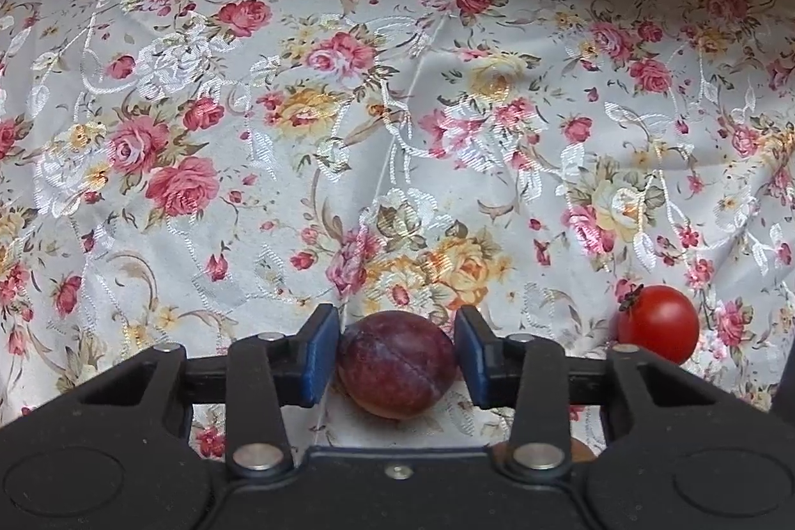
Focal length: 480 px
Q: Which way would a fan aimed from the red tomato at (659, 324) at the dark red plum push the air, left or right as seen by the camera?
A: left
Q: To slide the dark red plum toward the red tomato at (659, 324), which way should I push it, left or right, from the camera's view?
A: right
